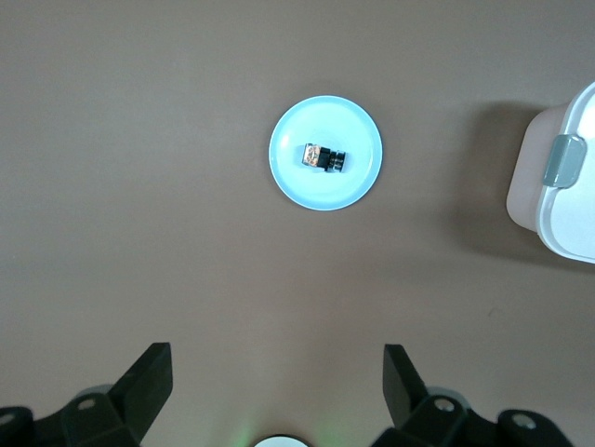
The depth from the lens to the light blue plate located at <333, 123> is 593 millimetres.
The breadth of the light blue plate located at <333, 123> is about 186 millimetres.
